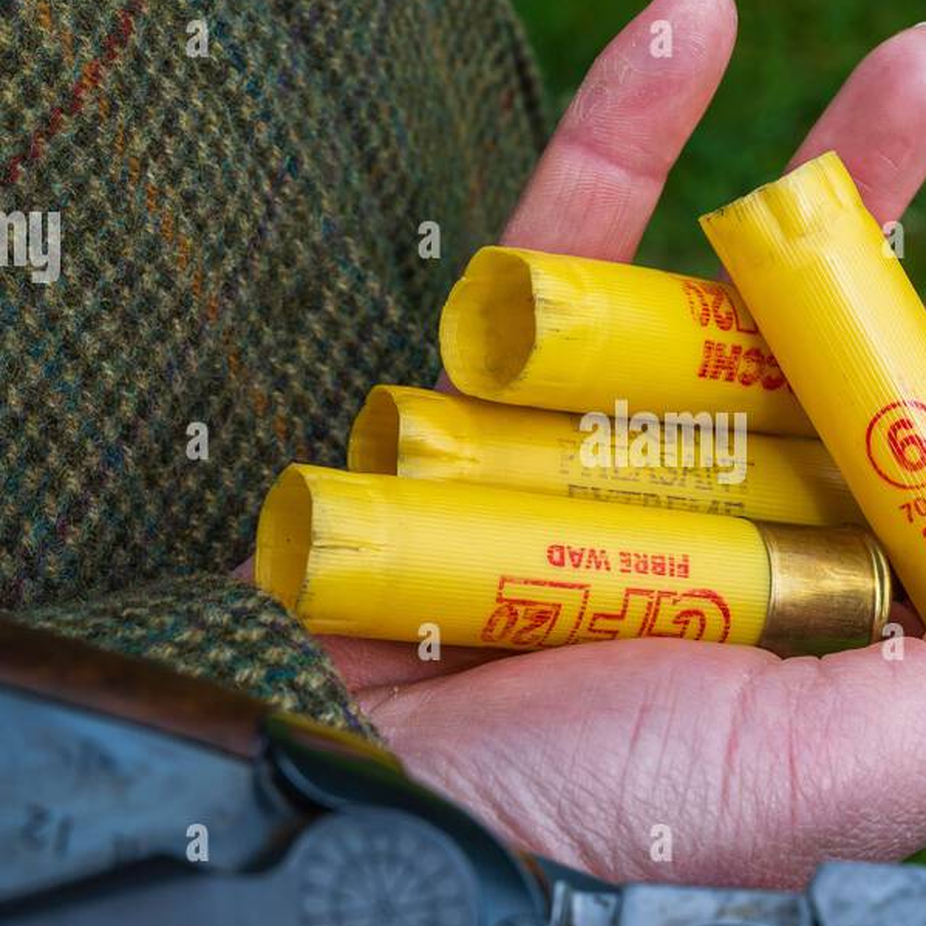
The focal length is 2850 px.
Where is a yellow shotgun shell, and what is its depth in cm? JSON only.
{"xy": [557, 568], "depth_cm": 30.7}
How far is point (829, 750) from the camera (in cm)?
28.6
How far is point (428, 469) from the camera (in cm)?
31.3
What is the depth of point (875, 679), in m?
0.289
